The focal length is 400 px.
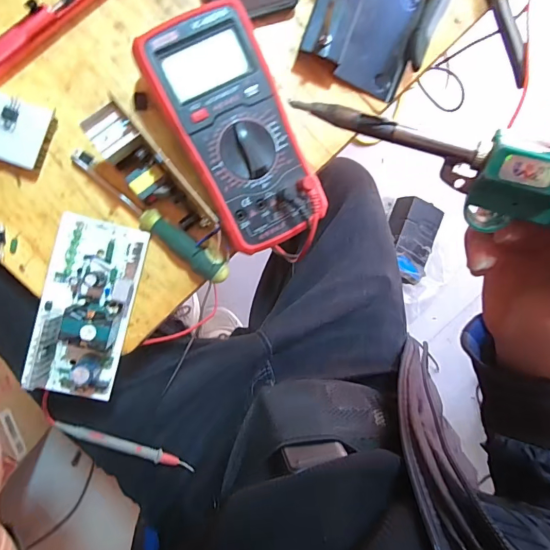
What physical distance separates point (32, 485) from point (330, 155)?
2.966 ft

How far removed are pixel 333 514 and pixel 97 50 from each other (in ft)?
1.376

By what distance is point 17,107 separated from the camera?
308 millimetres

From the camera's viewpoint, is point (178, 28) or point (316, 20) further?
point (316, 20)

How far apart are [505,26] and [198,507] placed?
0.556 meters

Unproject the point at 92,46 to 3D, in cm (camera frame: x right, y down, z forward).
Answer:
(-15.3, -19.1, 33.1)

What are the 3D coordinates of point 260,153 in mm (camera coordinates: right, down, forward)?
(-12, -96, 317)

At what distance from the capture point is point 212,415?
45.7cm

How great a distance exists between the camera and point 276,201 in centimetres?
33.0

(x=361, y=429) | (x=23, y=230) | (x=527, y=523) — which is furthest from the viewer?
(x=361, y=429)

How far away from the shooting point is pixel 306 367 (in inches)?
19.57

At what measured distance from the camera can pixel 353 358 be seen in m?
0.516

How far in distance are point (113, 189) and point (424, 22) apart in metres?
0.310

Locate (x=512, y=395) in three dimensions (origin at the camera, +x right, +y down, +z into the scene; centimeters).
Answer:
(16.3, 8.3, 28.3)

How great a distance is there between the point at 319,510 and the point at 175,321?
473 mm

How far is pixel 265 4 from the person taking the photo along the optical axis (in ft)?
1.129

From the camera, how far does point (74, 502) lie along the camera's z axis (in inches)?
33.47

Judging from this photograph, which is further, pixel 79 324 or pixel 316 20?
pixel 316 20

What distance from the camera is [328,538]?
301mm

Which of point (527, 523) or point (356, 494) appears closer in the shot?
point (527, 523)

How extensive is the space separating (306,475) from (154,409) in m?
0.181

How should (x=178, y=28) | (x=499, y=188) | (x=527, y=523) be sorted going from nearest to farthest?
(x=499, y=188)
(x=527, y=523)
(x=178, y=28)

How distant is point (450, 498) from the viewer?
28.1cm
